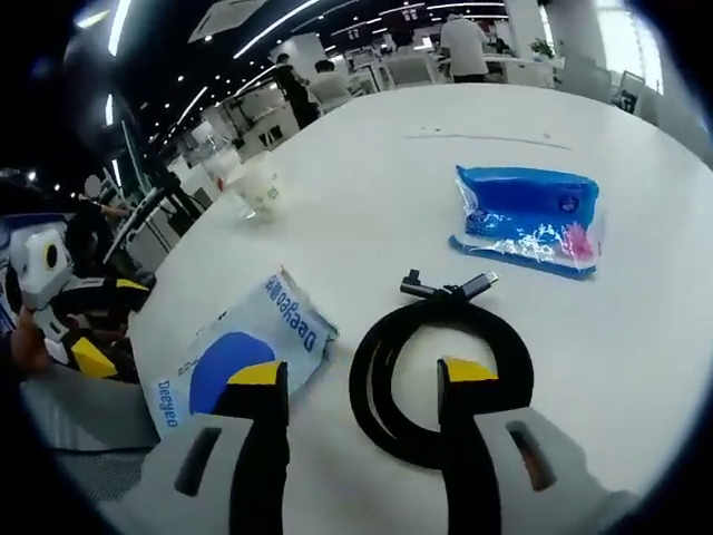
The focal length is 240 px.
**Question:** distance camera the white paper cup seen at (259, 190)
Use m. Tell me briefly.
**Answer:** The white paper cup seen at (259, 190) has a depth from the camera of 0.275 m.

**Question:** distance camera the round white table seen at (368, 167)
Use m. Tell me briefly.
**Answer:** The round white table seen at (368, 167) has a depth from the camera of 0.325 m.

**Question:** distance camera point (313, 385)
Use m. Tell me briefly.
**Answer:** Point (313, 385) has a depth from the camera of 0.144 m.

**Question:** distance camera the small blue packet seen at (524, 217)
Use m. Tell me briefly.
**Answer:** The small blue packet seen at (524, 217) has a depth from the camera of 0.155 m.

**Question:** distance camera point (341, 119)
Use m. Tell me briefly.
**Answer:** Point (341, 119) has a depth from the camera of 0.626 m.

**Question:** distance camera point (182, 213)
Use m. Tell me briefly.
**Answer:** Point (182, 213) has a depth from the camera of 1.368 m.

